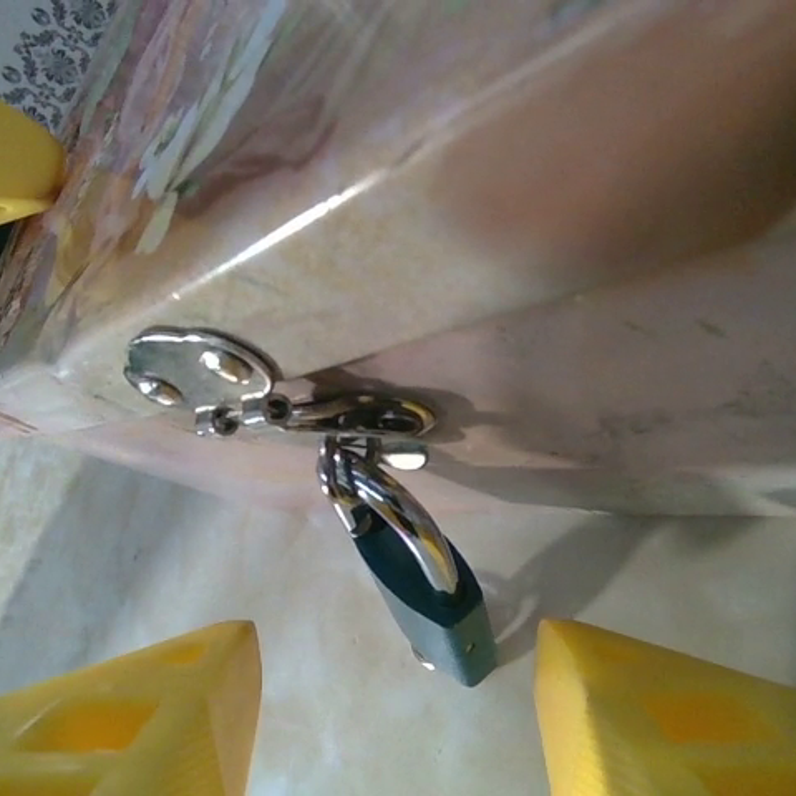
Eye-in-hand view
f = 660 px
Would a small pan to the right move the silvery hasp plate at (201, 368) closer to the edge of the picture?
yes
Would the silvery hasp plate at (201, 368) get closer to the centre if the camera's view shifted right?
no
